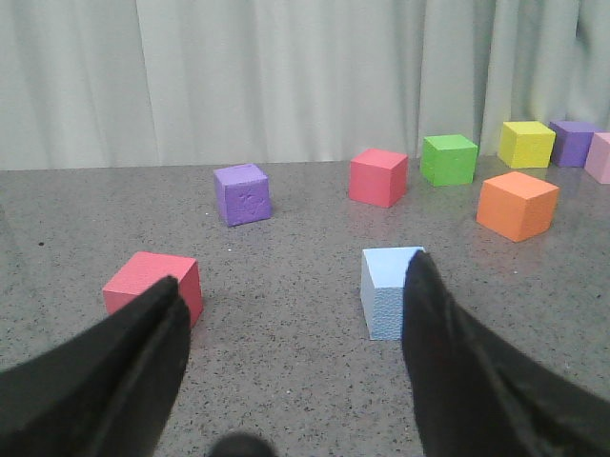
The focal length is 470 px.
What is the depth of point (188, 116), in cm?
77.1
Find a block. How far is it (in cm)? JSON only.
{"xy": [518, 202], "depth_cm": 54.7}
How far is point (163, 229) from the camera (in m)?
0.612
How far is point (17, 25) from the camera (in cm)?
71.5
